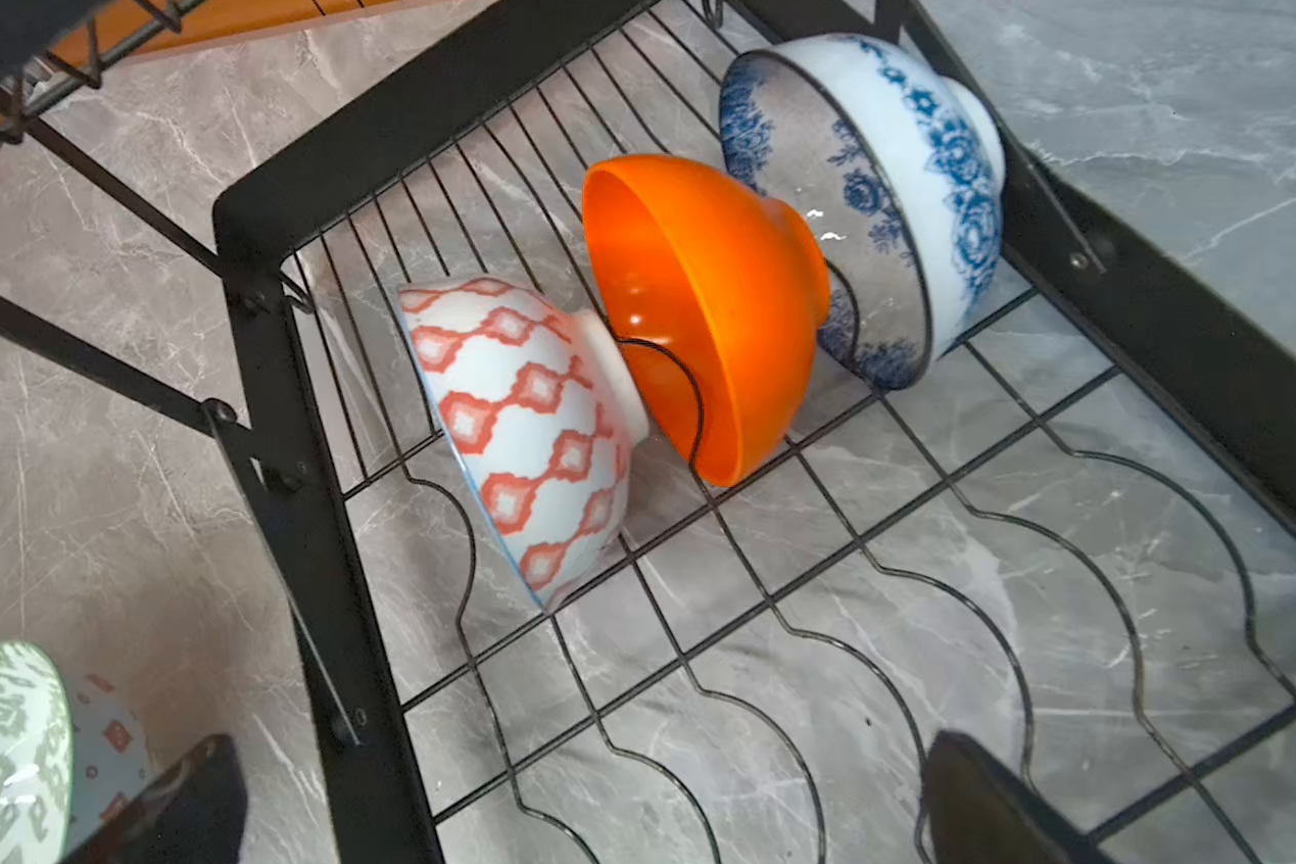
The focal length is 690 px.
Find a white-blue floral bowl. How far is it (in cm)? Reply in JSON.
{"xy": [854, 133], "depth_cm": 18.3}
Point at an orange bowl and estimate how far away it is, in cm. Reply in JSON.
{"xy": [711, 270], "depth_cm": 19.0}
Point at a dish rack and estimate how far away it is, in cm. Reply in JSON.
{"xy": [656, 775], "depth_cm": 24.3}
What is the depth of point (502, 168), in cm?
38.8
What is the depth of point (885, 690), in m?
0.232
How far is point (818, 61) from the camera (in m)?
0.193
